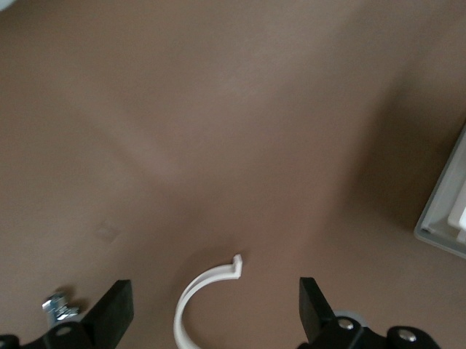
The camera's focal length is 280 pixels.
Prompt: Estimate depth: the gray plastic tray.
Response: In this image, the depth of the gray plastic tray is roughly 45.0 cm.

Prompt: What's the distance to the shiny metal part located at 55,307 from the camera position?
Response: The depth of the shiny metal part located at 55,307 is 38.9 cm.

